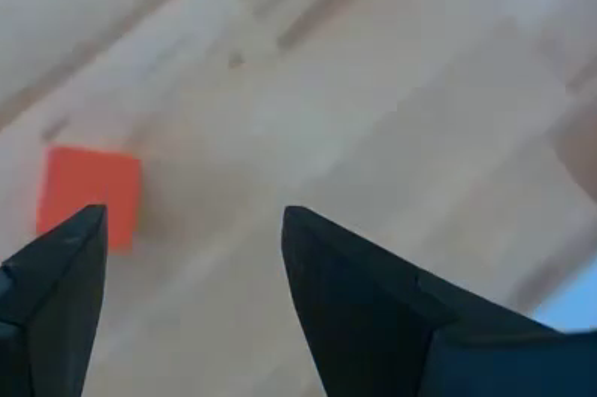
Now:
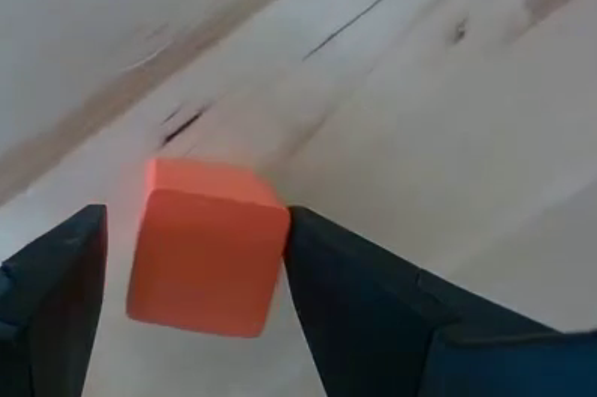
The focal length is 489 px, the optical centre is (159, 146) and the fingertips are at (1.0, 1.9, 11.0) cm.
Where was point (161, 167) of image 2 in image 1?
[54, 154]
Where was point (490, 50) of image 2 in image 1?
[260, 71]
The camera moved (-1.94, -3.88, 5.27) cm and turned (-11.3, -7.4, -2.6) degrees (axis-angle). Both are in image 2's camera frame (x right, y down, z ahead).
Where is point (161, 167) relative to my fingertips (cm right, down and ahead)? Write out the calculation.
In image 1: (54, 154)
Lens distortion: small
Without the rotation = (54, 154) rotated by (11.3, 7.4, 2.6) degrees = (120, 54)
Shift in y = 54 − 167 = -113 px
Pixels from centre = 54 − 146 = -92 px
Depth = (focal length × move down − pixels from centre × move ahead) ÷ shift = (489 × (-3.88) − (-92) × 5.27) ÷ (-113) = (-1897.32 − (-484.84)) ÷ (-113) = -1412.48 ÷ (-113) = 12.5 cm
Right of the camera = (x − centre x) × depth ÷ focal length = (161 − 159) × 12.5 ÷ 489 = 0.1 cm
Down from the camera = (y − centre y) × depth ÷ focal length = (167 − 146) × 12.5 ÷ 489 = 0.5 cm
Offset = (right, down, depth) − fingertips = (0.1, 0.5, 12.5) − (1.0, 1.9, 11.0) = (-0.9, -1.4, 1.5) cm
Between the fingers? no
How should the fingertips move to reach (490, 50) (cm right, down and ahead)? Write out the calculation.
In image 1: (260, 71)
Lens distortion: small
Without the rotation = (260, 71) rotated by (11.3, 7.4, 2.6) degrees = (341, -30)
Shift in x = 341 − 490 = -149 px
Pixels from centre = 341 − 159 = 182 px
Depth = (focal length × move right − pixels from centre × move ahead) ÷ shift = (489 × (-1.94) − 182 × 5.27) ÷ (-149) = (-948.66 − 959.14) ÷ (-149) = -1907.8 ÷ (-149) = 12.8 cm
Right of the camera = (x − centre x) × depth ÷ focal length = (490 − 159) × 12.8 ÷ 489 = 8.7 cm
Down from the camera = (y − centre y) × depth ÷ focal length = (50 − 146) × 12.8 ÷ 489 = -2.5 cm
Offset = (right, down, depth) − fingertips = (8.7, -2.5, 12.8) − (1.0, 1.9, 11.0) = (7.7, -4.4, 1.8) cm
Between the fingers? no
